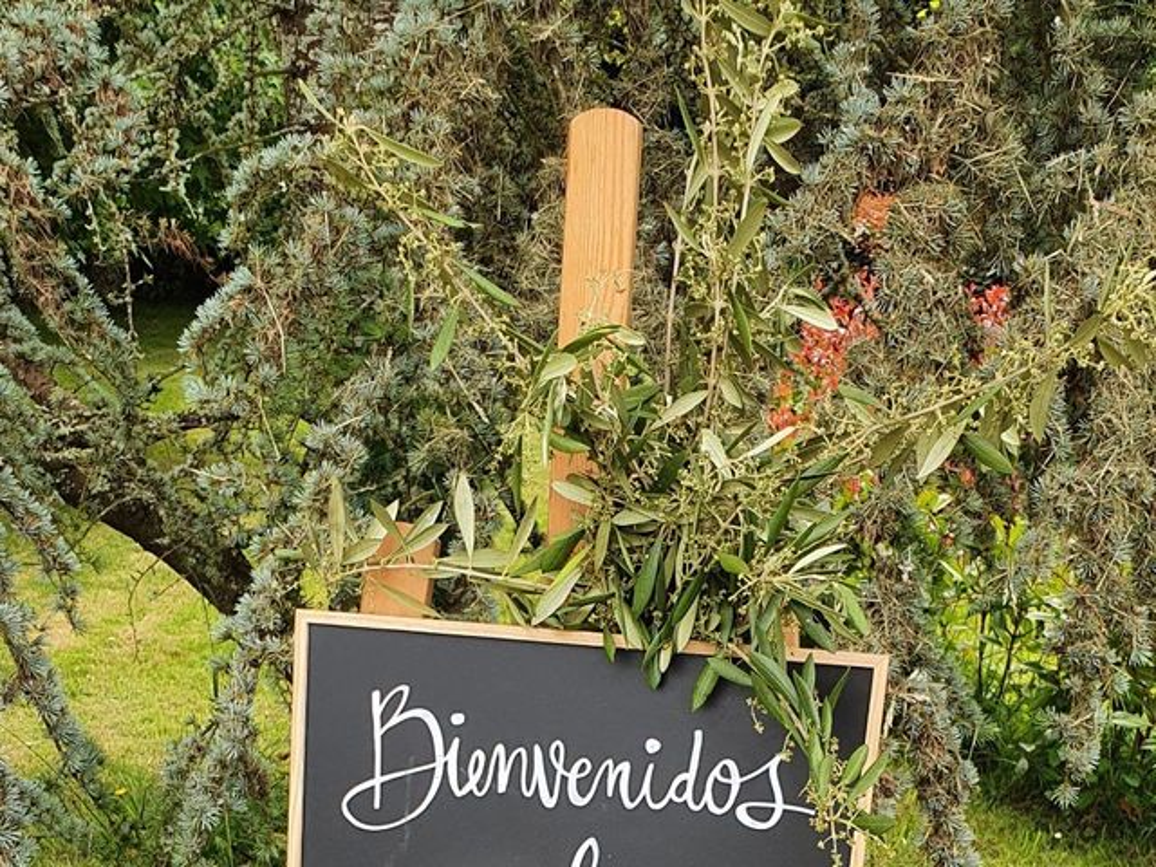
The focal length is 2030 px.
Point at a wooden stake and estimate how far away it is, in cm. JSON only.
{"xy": [596, 250], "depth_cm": 169.0}
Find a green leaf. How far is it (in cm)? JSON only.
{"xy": [336, 521], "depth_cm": 168.6}
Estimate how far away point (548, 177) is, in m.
1.953
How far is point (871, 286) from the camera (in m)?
1.857
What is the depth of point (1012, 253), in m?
1.903
